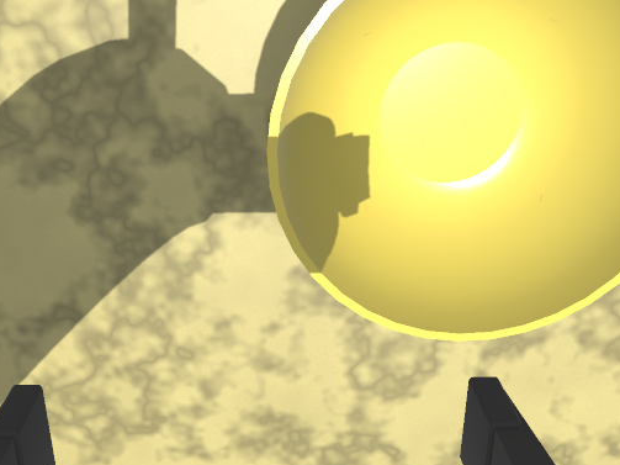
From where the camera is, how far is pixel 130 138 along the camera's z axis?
26.0cm

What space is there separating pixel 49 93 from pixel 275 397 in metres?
0.156

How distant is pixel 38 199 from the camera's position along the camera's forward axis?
268 millimetres

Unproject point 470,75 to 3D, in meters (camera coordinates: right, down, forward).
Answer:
(0.056, -0.054, 0.252)

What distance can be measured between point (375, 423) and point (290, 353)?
0.053 m

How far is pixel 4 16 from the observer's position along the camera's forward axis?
0.792ft

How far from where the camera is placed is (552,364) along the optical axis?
306mm

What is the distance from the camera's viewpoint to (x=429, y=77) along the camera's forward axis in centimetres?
25.1

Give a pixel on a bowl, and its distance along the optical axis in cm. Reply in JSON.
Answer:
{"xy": [487, 138], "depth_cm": 26.1}

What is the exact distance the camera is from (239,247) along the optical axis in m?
0.279

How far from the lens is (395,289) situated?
0.250 meters

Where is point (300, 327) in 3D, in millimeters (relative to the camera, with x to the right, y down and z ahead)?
(-4, 40, 295)

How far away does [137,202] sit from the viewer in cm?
27.0
